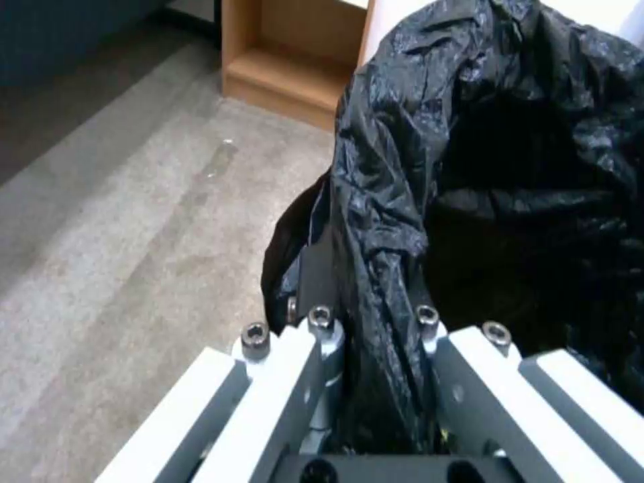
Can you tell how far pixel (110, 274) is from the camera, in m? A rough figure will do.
0.55m

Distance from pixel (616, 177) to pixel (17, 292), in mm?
707mm

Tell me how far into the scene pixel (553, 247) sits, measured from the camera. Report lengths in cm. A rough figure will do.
19cm

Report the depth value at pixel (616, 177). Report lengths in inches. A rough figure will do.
6in

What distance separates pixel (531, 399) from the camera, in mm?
70mm

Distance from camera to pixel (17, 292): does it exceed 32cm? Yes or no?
yes

